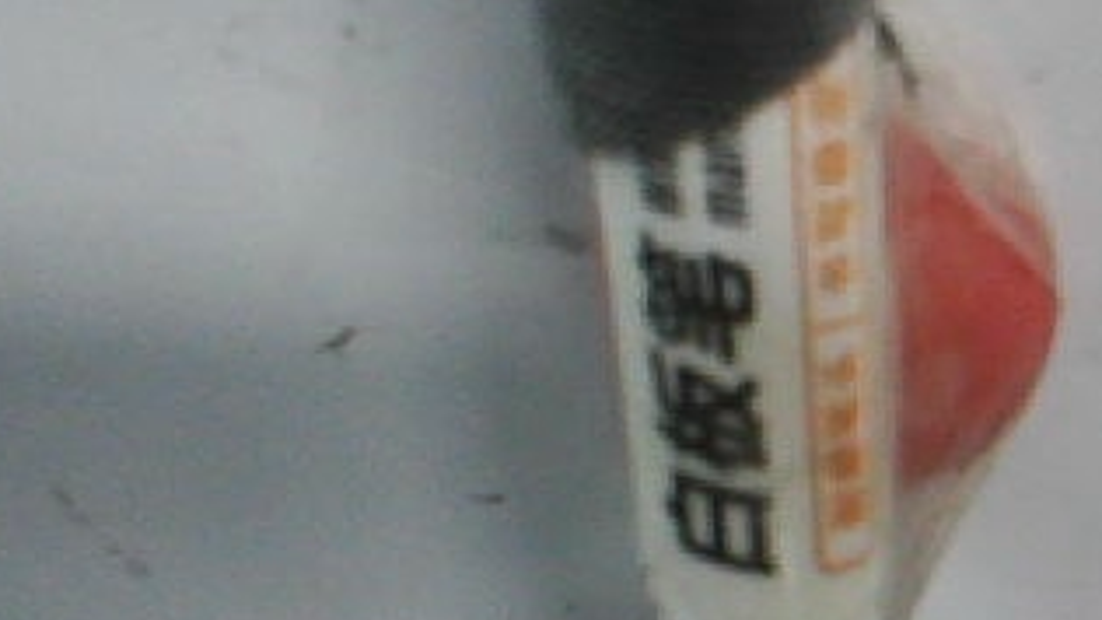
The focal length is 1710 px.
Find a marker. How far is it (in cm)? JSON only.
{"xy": [746, 264], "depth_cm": 8.7}
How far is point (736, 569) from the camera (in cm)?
9.9
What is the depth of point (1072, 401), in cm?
12.2
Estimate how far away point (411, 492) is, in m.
0.13
